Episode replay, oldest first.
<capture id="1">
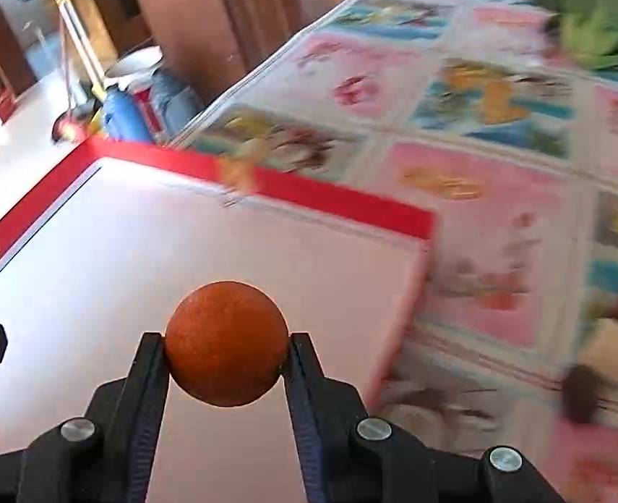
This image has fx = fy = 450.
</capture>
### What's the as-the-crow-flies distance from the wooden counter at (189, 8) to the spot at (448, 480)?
around 64.0 inches

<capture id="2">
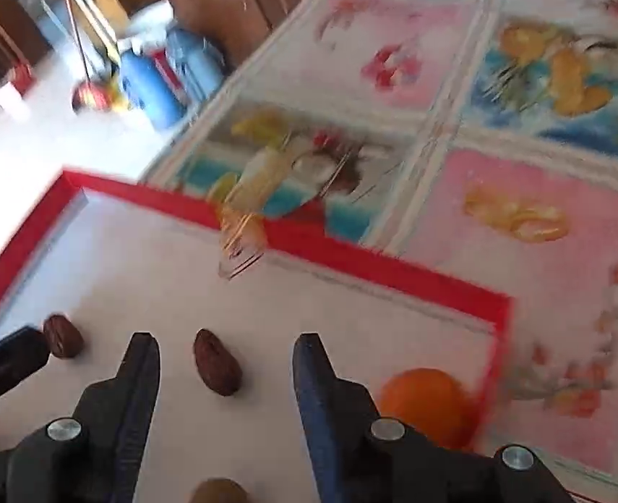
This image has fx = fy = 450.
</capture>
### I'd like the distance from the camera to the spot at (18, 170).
around 75.5 inches

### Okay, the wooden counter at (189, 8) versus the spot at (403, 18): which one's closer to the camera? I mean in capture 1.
the spot at (403, 18)

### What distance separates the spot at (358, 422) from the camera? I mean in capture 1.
around 3.2 inches

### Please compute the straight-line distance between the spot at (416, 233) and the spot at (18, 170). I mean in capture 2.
around 92.0 inches

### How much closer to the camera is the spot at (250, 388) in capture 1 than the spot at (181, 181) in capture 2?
6.2 inches

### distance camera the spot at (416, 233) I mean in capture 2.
around 8.0 inches

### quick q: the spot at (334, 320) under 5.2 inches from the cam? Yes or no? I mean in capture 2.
no

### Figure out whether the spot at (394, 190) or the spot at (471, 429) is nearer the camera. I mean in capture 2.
the spot at (471, 429)

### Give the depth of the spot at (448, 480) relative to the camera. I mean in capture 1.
around 2.8 inches

